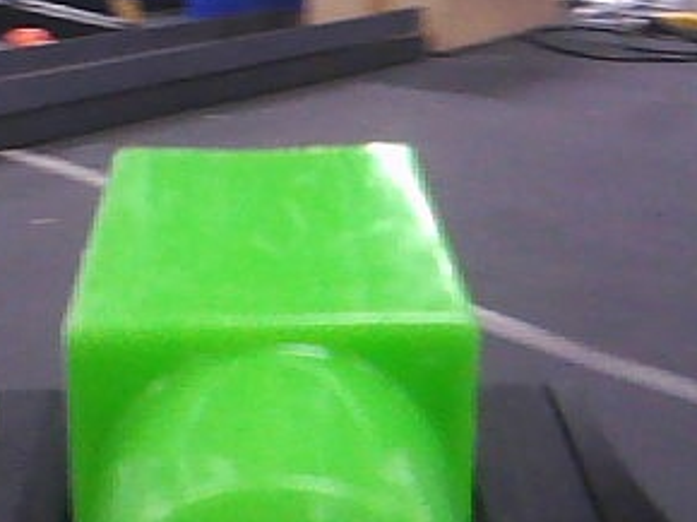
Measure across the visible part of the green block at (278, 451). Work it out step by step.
Actual span ≈ 3.3 cm
Edge pixels: (70, 456), (474, 447)
Span in pixels = √((474 − 70)² + (456 − 447)²) = 404 px
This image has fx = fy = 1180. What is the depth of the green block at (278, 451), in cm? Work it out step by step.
Depth = focal length × actual span ÷ span in pixels = 1180 × 3.3 ÷ 404 = 9.6 cm
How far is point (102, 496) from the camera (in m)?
0.091
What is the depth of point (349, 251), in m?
0.106
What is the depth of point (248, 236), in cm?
10.8
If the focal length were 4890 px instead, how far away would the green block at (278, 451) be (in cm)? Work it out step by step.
Depth = focal length × actual span ÷ span in pixels = 4890 × 3.3 ÷ 404 = 39.9 cm
